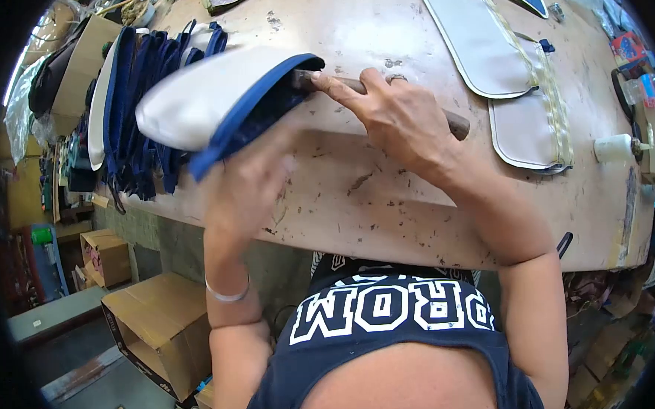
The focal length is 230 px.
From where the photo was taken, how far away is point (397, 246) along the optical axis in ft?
0.884

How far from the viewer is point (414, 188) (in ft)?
0.851

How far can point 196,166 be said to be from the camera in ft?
0.502

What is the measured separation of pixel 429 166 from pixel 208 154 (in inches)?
7.04

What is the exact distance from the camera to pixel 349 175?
27.3cm

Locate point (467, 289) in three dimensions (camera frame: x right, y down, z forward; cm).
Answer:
(15.6, 9.6, 20.8)

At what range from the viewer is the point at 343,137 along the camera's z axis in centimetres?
27.1

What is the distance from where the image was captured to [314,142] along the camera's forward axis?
276 millimetres

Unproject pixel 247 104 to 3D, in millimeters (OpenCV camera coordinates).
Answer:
(-63, -78, 158)

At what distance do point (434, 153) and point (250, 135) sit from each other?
18.2cm

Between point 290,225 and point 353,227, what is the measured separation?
8.2cm

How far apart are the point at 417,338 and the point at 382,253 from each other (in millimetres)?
121

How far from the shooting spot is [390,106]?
166 mm

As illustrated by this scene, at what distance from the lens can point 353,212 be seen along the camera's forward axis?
0.276 meters

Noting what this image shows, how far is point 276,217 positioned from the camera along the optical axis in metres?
0.295

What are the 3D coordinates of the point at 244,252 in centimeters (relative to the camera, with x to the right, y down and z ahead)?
(-8.0, 4.6, 20.6)
